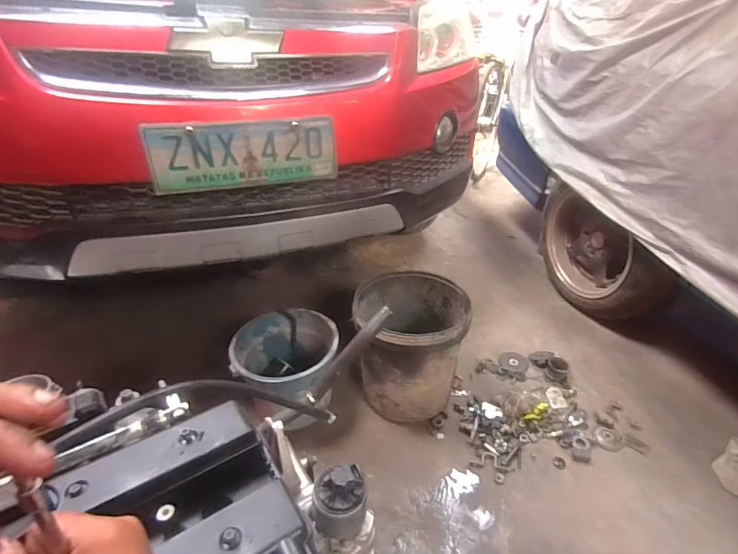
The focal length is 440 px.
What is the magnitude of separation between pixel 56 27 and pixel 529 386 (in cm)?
140.5

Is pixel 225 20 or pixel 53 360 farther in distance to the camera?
pixel 53 360

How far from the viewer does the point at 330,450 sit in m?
1.09

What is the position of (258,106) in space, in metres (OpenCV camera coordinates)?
(-0.246, -0.384, 1.007)

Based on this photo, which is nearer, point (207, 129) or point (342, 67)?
point (207, 129)

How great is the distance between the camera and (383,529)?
95.7 centimetres

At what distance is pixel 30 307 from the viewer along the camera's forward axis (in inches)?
62.80

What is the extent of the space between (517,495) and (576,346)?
0.57 metres

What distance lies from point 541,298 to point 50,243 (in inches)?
59.95

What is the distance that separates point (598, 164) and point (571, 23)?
0.60 metres

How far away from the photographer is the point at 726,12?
1.09 meters

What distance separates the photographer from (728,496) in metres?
0.96

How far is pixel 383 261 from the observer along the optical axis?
2093 mm

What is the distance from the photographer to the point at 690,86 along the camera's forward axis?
112.7 centimetres

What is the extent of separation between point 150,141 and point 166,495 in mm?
725

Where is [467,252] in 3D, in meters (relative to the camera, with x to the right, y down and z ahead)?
(0.478, -0.115, 2.056)

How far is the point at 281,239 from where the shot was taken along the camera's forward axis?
112.7 centimetres

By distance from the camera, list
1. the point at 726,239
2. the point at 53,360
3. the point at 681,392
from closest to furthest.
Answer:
the point at 726,239, the point at 681,392, the point at 53,360

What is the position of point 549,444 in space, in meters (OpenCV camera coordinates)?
(0.478, 0.441, 1.113)

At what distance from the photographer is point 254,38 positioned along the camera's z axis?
0.94 metres

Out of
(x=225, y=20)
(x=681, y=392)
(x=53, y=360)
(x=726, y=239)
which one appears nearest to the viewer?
(x=225, y=20)

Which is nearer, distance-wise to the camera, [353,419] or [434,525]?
[434,525]
